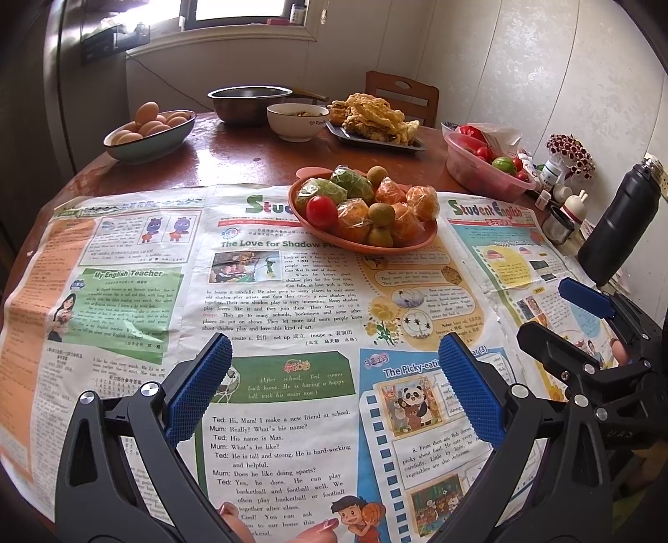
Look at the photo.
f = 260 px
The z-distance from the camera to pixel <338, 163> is 15 inches.
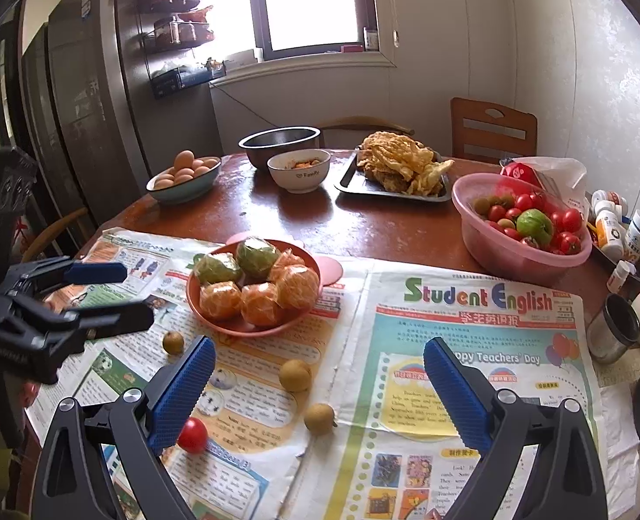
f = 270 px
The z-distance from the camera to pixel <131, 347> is 9 inches.
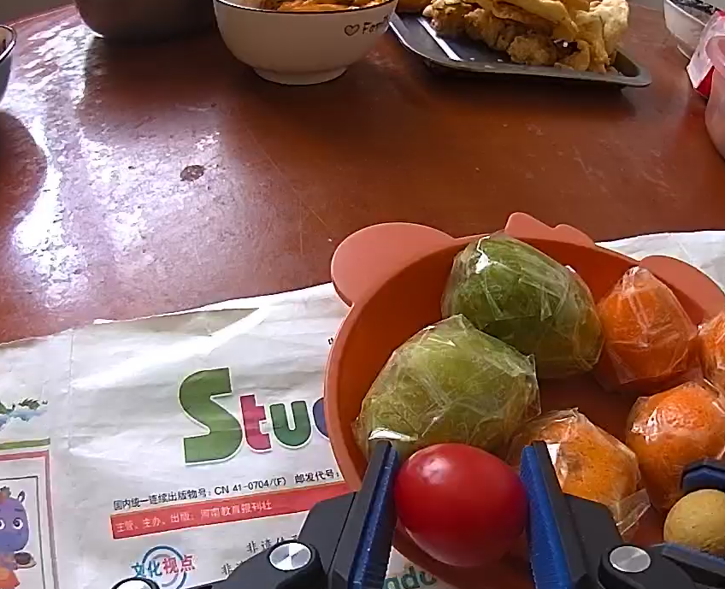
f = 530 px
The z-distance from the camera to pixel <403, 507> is 4 inches.
